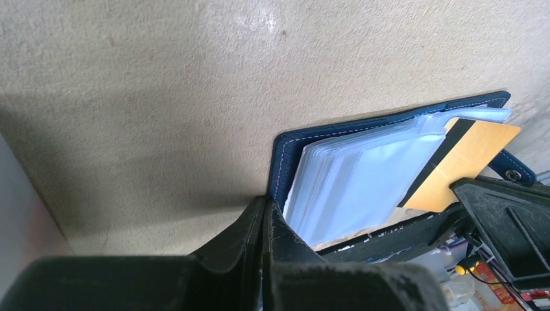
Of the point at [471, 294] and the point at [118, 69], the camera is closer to the point at [118, 69].
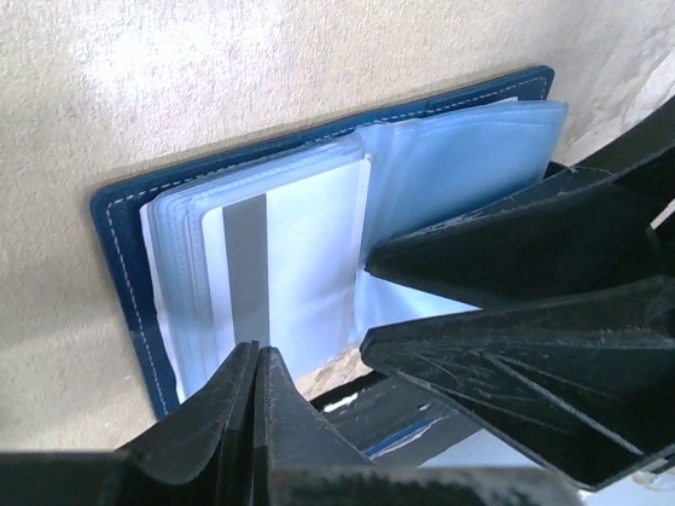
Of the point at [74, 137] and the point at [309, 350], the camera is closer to the point at [74, 137].
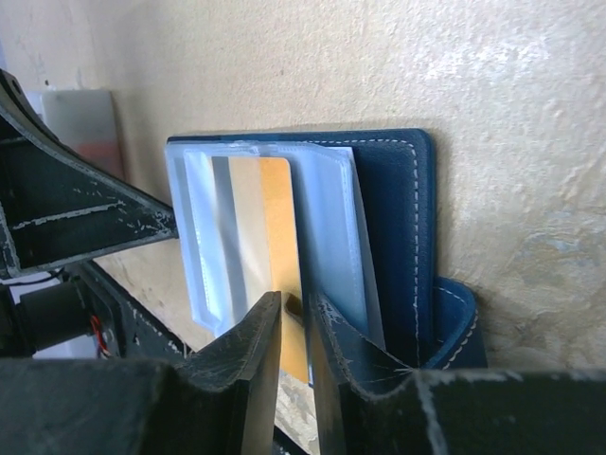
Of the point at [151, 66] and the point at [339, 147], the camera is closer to the point at [339, 147].
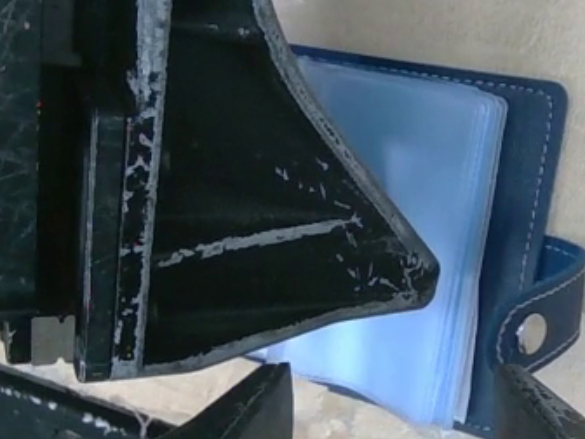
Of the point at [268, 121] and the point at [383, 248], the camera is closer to the point at [268, 121].
